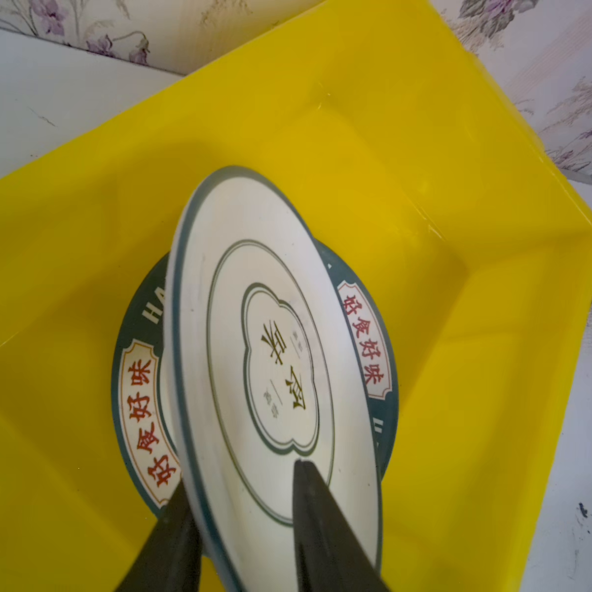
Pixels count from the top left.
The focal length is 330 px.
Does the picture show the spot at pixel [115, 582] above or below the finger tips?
below

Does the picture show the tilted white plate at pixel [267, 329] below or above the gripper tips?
above

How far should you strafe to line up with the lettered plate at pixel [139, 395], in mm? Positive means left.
55

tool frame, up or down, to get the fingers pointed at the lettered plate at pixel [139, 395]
down

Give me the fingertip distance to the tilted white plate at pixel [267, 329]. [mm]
60

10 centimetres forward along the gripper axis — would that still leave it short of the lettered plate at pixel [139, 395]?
no

